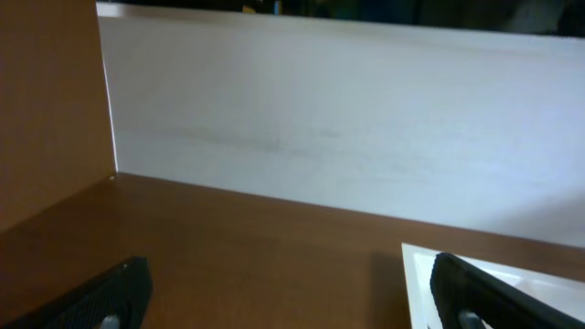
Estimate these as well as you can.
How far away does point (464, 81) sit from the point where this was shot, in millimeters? 546
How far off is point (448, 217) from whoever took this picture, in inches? 25.0
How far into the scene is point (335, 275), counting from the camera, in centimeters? 47.0
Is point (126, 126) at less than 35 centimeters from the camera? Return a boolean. false
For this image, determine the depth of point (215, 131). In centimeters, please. 66.5
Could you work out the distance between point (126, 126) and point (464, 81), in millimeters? 737
